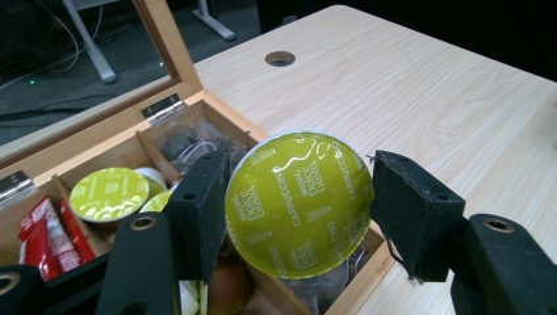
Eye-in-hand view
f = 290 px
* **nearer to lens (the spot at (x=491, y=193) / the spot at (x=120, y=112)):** the spot at (x=120, y=112)
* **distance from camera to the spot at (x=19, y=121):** 140.6 centimetres
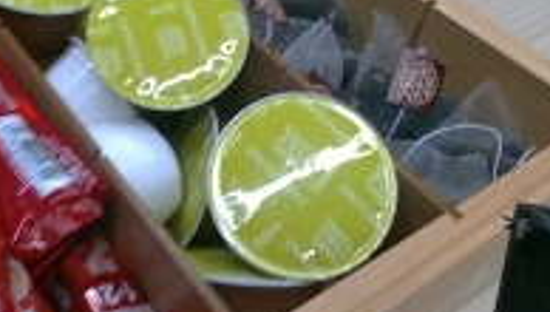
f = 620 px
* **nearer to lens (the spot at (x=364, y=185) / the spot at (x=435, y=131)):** the spot at (x=364, y=185)
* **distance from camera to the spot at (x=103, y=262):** 17.9 centimetres
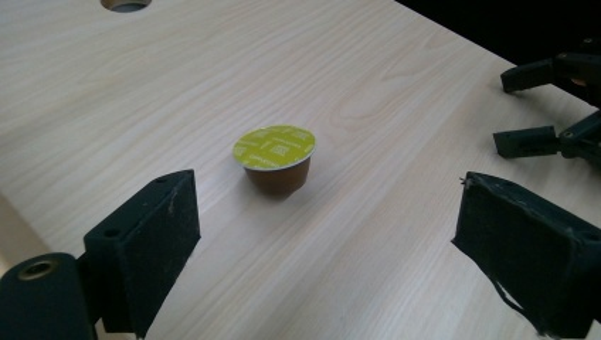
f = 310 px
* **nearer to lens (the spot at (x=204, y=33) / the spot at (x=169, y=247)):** the spot at (x=169, y=247)
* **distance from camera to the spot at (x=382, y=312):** 18.4 centimetres
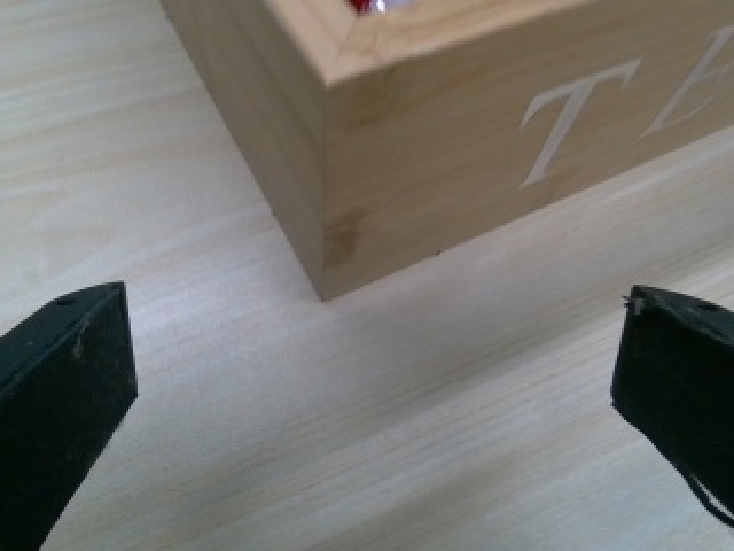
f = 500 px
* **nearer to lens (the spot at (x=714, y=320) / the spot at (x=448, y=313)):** the spot at (x=714, y=320)
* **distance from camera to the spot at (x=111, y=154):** 16.1 centimetres
